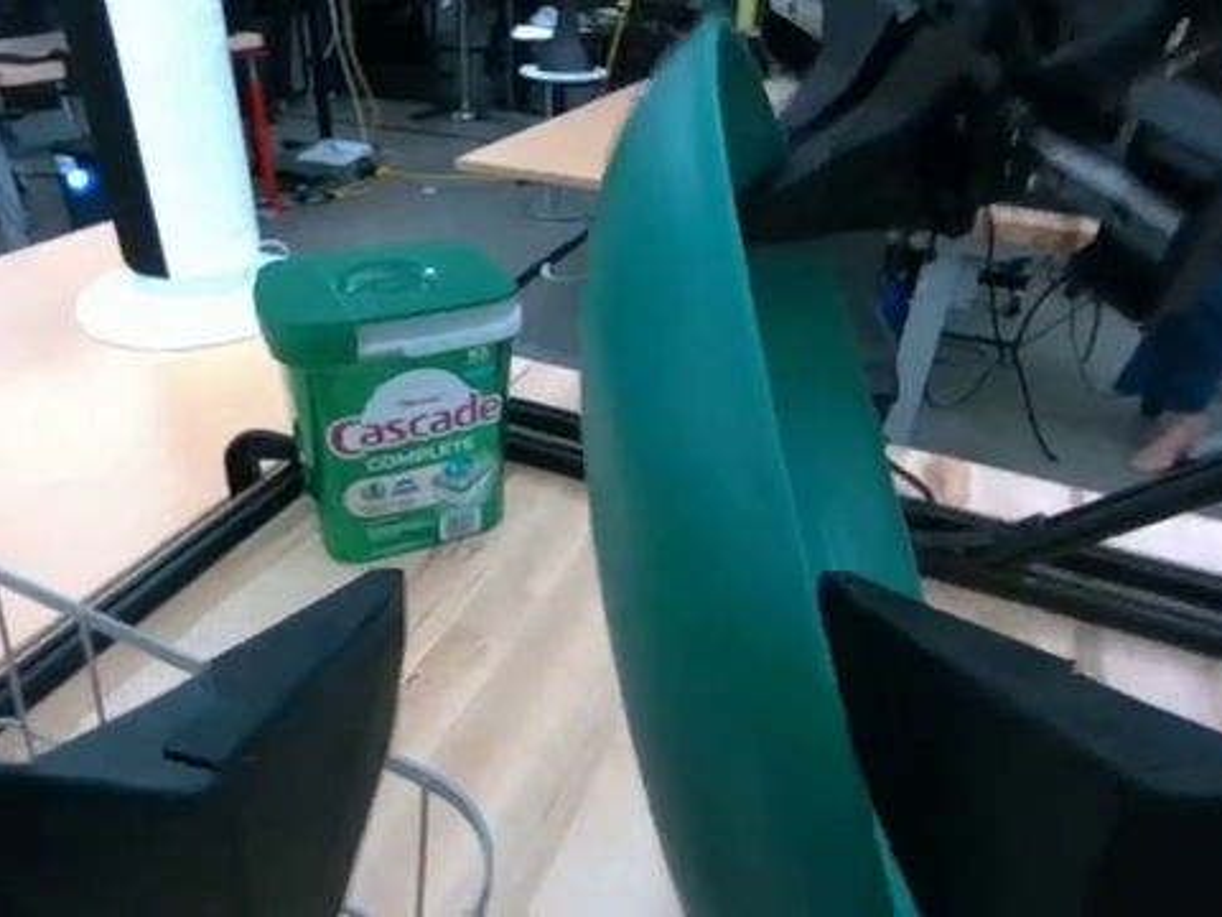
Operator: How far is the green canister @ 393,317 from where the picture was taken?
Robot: 50.5 centimeters
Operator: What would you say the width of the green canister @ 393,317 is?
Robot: 14.4 centimeters
